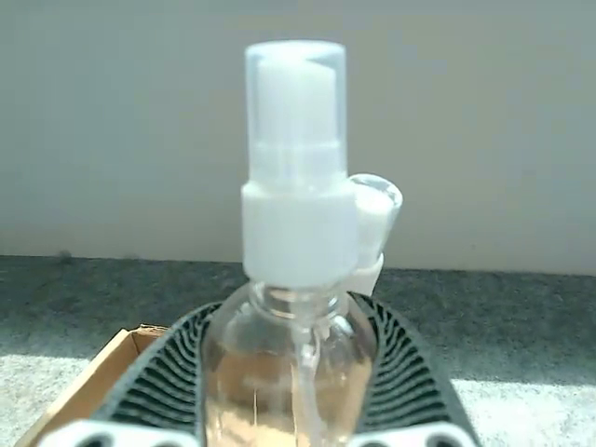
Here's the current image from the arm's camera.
depth reading for the spot at (x=213, y=382) = 93 millimetres
depth reading for the spot at (x=515, y=317) = 284 millimetres
depth reading for the spot at (x=61, y=265) = 359 millimetres
depth reading for the spot at (x=134, y=413) = 76 millimetres
